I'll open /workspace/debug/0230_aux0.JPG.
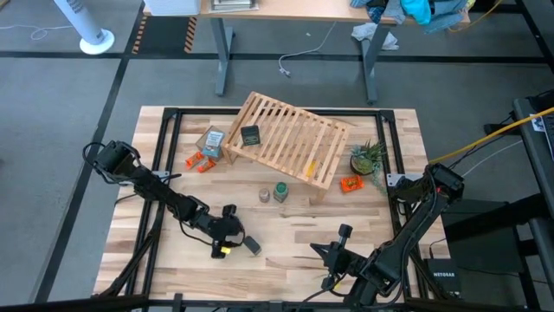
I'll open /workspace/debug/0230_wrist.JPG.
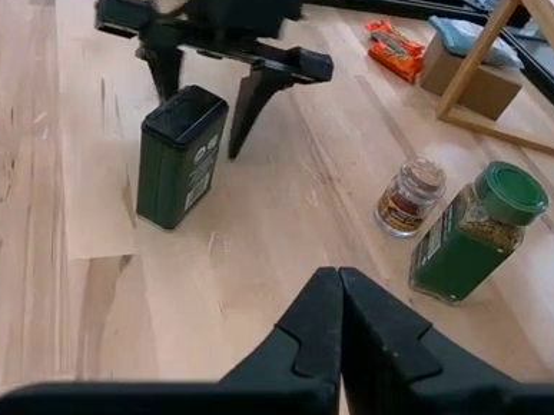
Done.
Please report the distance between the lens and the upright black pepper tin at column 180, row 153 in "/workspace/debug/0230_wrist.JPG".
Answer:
10.9 inches
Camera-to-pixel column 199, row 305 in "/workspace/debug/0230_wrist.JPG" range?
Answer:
11.6 inches
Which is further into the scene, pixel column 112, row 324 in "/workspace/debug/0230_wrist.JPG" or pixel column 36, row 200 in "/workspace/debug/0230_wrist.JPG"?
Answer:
Pixel column 36, row 200 in "/workspace/debug/0230_wrist.JPG"
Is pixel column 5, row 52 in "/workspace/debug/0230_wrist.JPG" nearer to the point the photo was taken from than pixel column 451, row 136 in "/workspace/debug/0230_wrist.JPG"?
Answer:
Yes
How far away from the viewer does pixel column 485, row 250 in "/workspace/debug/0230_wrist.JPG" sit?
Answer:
11.8 inches
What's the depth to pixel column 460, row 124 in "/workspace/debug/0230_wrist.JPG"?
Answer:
20.8 inches
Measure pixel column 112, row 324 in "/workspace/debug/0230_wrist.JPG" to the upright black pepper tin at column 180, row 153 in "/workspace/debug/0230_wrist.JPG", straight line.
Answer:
4.2 inches
